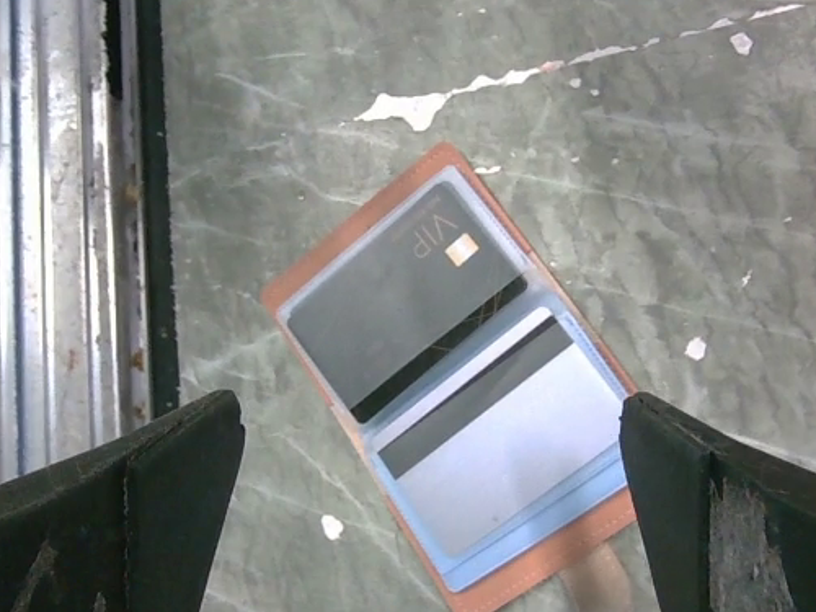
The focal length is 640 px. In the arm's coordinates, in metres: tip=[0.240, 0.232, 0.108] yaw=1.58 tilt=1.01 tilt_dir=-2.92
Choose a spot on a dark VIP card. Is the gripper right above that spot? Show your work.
Dark VIP card: pixel (433, 278)
Spot straight below the gripper: (520, 395)
Error right in the picture: about -0.034 m
Error up in the picture: about 0.044 m
Picture right, in the arm's axes = (cos(yaw), sin(yaw)) = (cos(1.58), sin(1.58)) = (-0.009, 1.000)
Picture up, in the arm's axes = (-sin(yaw), cos(yaw)) = (-1.000, -0.009)
Move = error right * picture right + error up * picture up = -0.034 * (-0.009, 1.000) + 0.044 * (-1.000, -0.009) = (-0.044, -0.034) m
Goal = tip + move = (0.240, 0.232) + (-0.044, -0.034) = (0.196, 0.198) m
Length of the move = sqrt((-0.044)^2 + (-0.034)^2) = 0.056 m
Lined up (within 0.02 m)? 0.056 >= 0.02, so no
